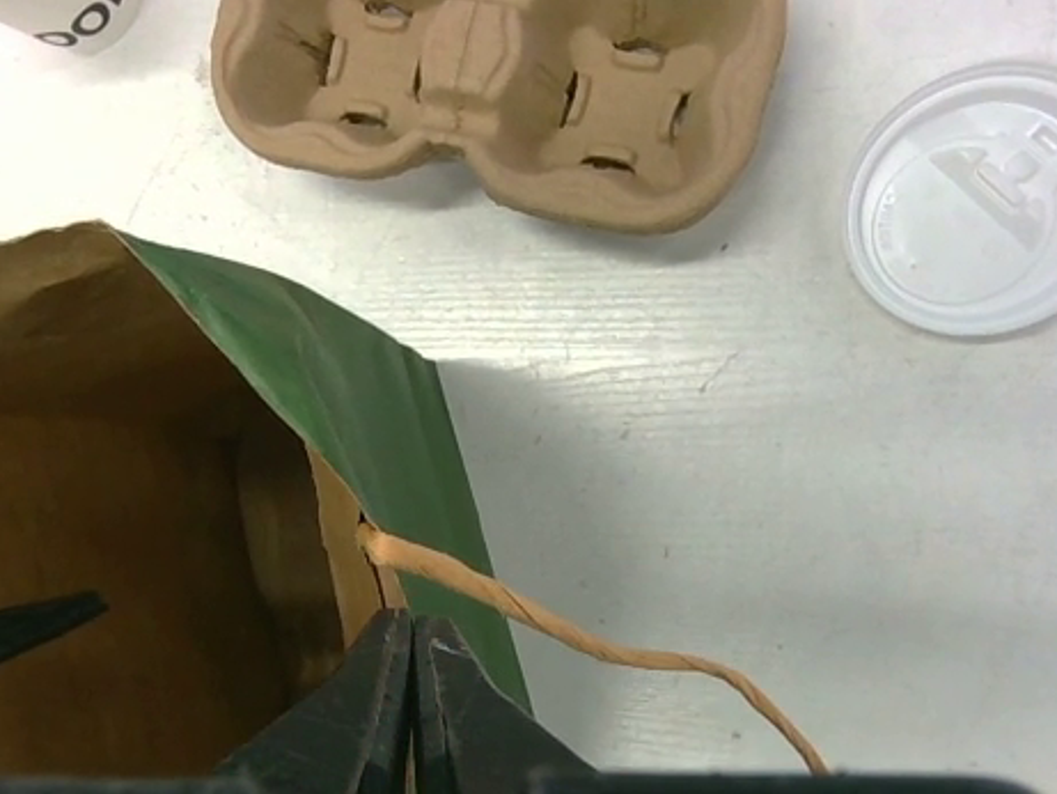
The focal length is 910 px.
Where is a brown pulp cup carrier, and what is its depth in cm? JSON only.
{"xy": [601, 99], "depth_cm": 35.6}
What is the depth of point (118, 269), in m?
0.208
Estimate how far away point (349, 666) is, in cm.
11.6
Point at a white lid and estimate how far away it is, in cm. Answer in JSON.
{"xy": [993, 191], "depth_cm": 32.4}
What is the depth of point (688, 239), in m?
0.363
